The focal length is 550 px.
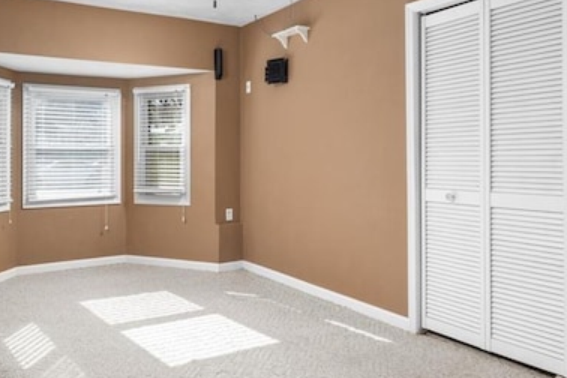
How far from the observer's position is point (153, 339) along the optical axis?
148 inches

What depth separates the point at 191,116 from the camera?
19.8 ft

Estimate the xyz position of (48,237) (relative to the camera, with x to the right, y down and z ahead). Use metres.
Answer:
(-2.53, 0.53, 5.76)

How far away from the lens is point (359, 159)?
4506mm

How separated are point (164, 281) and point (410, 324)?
2505mm

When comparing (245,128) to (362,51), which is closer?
(362,51)

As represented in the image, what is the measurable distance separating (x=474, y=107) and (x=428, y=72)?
0.47 metres

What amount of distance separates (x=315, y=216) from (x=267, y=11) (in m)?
2.12

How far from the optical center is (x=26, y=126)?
561 cm

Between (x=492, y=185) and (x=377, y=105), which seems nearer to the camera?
(x=492, y=185)

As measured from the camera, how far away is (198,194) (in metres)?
6.01

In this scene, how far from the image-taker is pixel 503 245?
3477mm

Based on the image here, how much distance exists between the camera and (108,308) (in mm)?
4462

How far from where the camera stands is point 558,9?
3.13m

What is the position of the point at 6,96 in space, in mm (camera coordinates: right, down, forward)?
(-2825, -941, 5366)

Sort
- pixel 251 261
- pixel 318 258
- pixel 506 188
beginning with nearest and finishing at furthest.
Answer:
pixel 506 188, pixel 318 258, pixel 251 261

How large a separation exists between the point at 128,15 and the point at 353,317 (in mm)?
3531

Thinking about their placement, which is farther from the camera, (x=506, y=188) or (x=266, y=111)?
(x=266, y=111)

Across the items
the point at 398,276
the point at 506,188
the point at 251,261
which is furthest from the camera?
the point at 251,261

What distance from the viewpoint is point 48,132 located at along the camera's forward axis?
578 centimetres

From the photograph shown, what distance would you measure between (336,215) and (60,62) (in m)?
2.98

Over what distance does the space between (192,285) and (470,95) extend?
3065mm

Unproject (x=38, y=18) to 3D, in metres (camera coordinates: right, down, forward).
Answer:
(-2.23, -1.55, 4.78)
